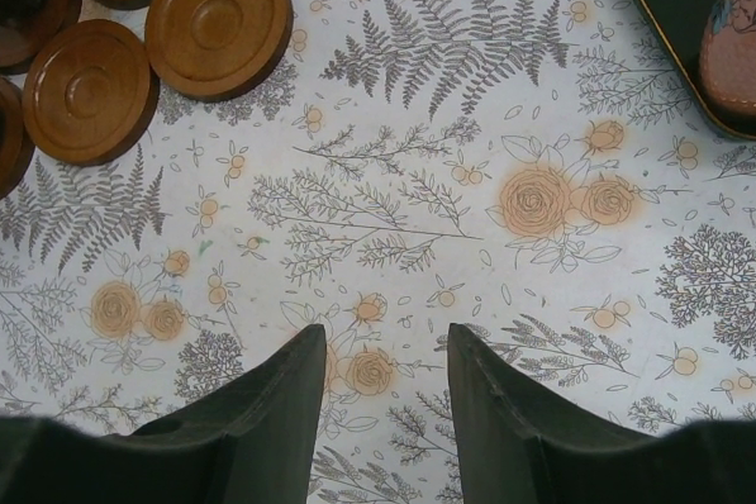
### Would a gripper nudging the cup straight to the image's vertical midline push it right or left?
left

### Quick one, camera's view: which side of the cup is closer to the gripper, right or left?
left

